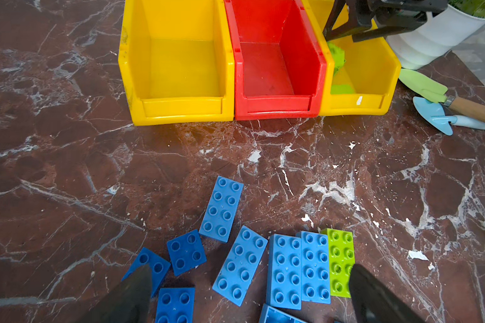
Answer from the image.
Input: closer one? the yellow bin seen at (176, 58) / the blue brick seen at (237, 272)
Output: That's the blue brick.
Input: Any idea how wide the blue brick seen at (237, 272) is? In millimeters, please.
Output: Best guess: 32 mm.
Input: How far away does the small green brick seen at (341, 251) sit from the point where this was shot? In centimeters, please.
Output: It's roughly 23.9 cm from the lens.
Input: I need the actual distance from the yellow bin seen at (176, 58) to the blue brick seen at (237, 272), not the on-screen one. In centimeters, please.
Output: 29.7 cm
